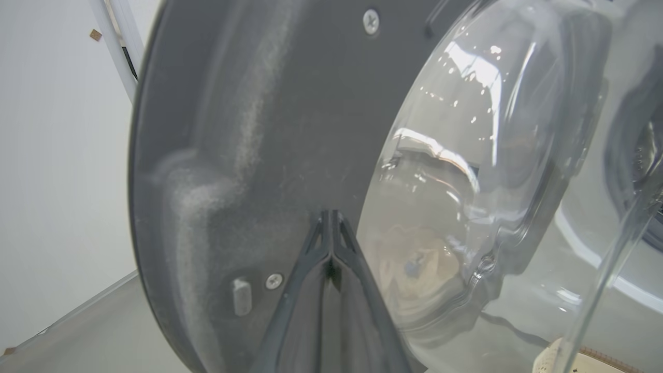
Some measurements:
(1) Camera-to-spot at pixel <592, 342> range?
[A] 5.0 cm
[B] 39.2 cm
[C] 19.7 cm
[D] 9.9 cm
Solution: [B]
